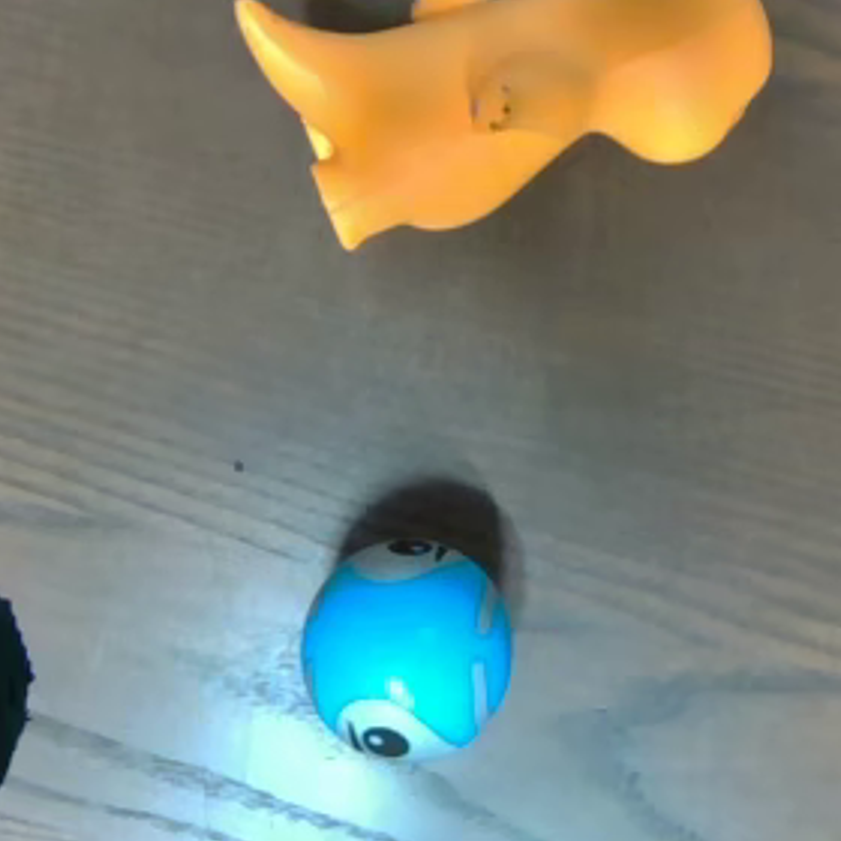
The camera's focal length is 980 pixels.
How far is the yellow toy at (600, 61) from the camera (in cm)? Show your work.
True size ≈ 13.0 cm
Opposite edges: (304, 121), (766, 28)
Apparent size = √((766 - 304)² + (121 - 28)²) = 471 px
Distance = focal length × true size / apparent size = 980 × 13.0 / 471 = 27.0 cm
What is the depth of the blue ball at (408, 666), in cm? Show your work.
True size ≈ 5.5 cm
Opposite edges: (408, 542), (408, 758)
Apparent size = 758 - 542 = 216 px
Distance = focal length × true size / apparent size = 980 × 5.5 / 216 = 25.0 cm
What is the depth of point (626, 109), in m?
0.27
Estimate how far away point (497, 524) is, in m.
0.31
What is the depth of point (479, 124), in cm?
23.9
